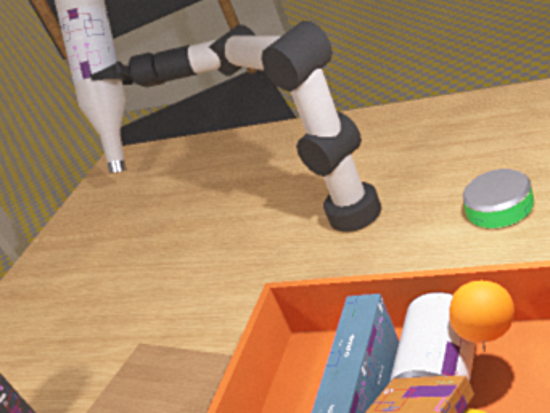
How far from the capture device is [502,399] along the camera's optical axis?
0.70 meters

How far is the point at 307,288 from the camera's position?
33.05 inches

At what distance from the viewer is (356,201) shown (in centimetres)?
100.9

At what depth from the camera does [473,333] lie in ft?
2.21

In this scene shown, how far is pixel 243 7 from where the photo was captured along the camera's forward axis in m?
2.90

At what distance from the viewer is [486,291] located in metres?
0.67

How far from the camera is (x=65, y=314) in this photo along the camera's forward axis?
1113 millimetres

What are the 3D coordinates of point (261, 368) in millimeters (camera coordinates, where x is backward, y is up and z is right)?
(-817, -176, -15)

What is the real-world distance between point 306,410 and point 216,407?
10.4 centimetres

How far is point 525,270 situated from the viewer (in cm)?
73.2

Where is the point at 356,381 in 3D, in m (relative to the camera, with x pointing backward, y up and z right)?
(-0.665, -0.156, 0.072)
